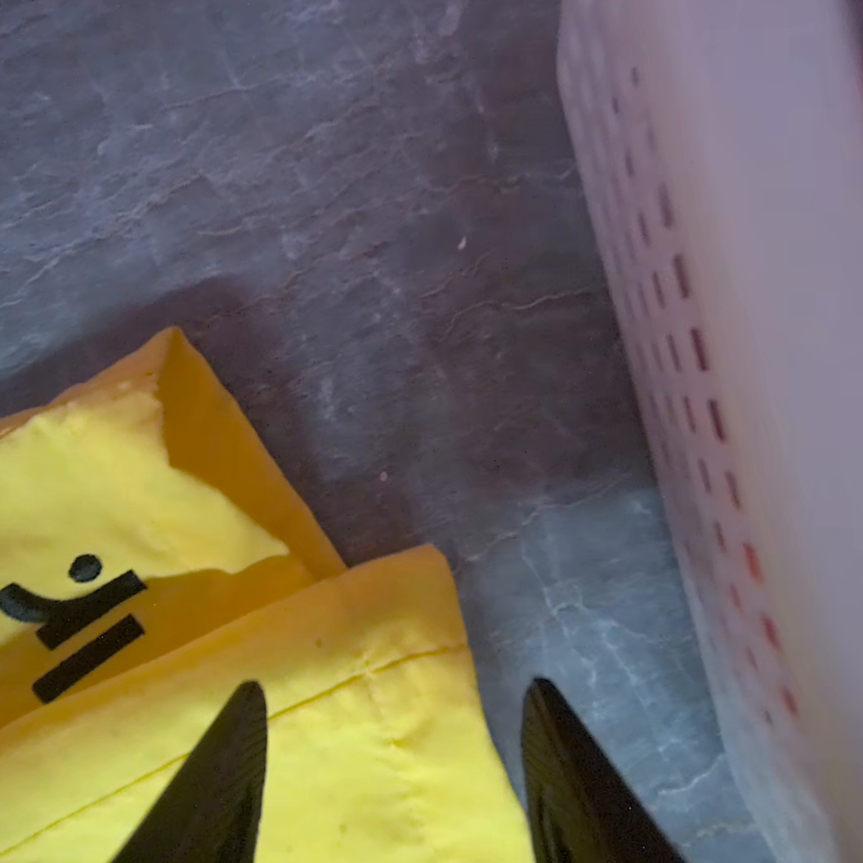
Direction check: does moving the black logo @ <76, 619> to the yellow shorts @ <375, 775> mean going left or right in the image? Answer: Right
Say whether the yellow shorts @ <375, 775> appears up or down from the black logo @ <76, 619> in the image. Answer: Down
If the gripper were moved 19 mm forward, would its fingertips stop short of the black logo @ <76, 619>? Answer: Yes
